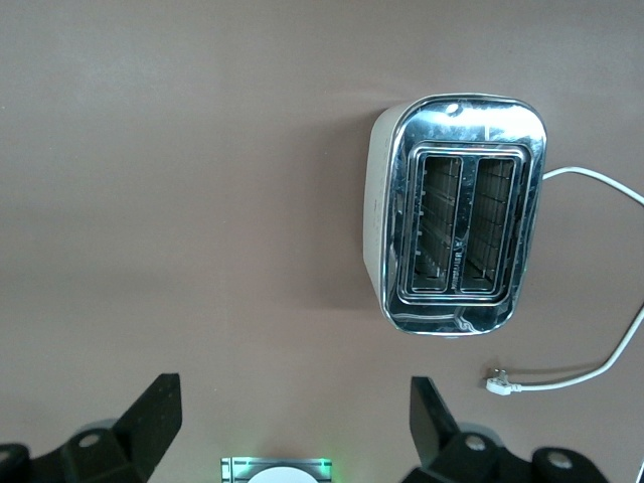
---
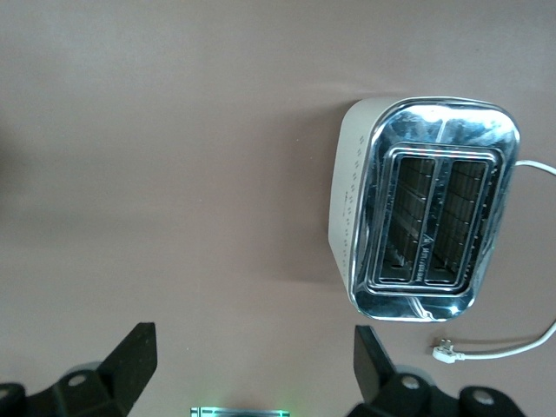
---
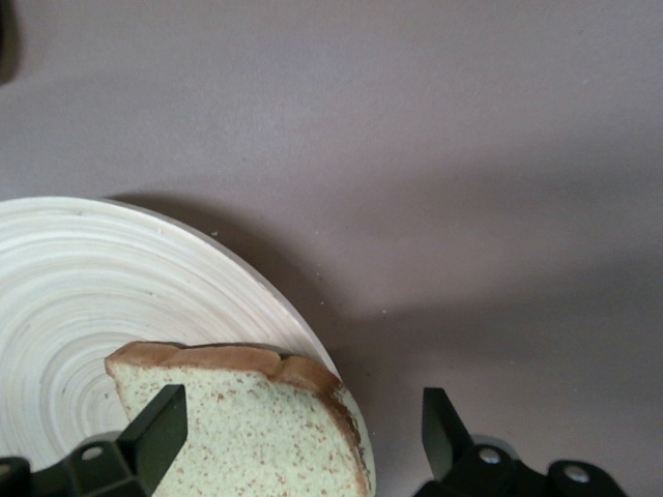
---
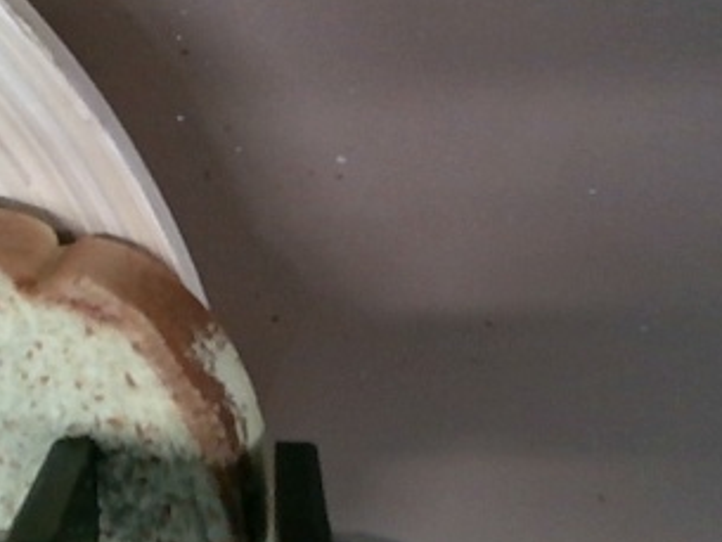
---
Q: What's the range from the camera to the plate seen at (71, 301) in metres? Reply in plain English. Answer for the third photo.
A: It's 0.226 meters away.
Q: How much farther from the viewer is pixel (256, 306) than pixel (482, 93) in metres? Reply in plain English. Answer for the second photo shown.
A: Pixel (256, 306) is 0.106 meters farther back.
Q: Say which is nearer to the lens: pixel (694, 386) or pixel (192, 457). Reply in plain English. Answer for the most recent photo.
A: That's pixel (192, 457).
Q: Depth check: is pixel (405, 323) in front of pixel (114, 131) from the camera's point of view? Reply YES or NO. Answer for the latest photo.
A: NO.
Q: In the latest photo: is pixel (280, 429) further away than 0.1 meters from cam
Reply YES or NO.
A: YES.
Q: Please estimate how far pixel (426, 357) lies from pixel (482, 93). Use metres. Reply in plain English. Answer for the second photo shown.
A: About 0.473 meters apart.
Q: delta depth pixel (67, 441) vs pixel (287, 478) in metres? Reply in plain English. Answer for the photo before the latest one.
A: Something like 0.066 meters.
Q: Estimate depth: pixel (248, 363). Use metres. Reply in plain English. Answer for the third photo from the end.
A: It's about 0.627 meters away.
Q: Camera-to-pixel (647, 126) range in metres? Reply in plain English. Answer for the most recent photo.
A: Looks like 0.185 meters.
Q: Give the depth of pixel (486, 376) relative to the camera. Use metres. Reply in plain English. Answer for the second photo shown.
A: Depth: 0.649 meters.
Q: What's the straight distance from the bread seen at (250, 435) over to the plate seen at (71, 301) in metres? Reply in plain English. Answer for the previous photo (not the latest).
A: ~0.128 meters
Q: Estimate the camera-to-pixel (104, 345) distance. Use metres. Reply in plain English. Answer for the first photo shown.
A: Pixel (104, 345) sits about 0.615 meters away.
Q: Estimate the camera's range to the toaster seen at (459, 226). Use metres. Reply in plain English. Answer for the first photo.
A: Roughly 0.388 meters from the viewpoint.
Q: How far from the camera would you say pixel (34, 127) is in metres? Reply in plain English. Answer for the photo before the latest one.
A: 0.228 meters or so.
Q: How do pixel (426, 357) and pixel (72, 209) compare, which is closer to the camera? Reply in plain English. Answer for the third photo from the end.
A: The nearer one is pixel (72, 209).
